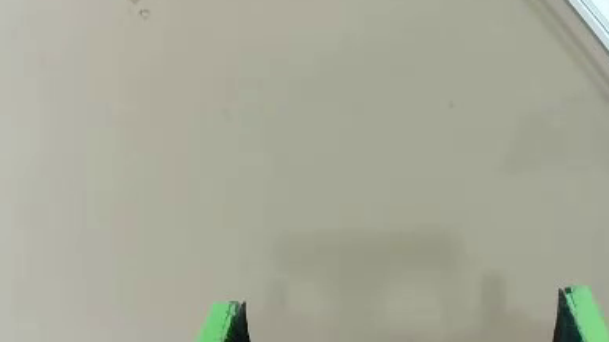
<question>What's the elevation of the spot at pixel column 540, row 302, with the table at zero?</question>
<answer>0mm</answer>
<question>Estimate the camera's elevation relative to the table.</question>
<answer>252mm</answer>
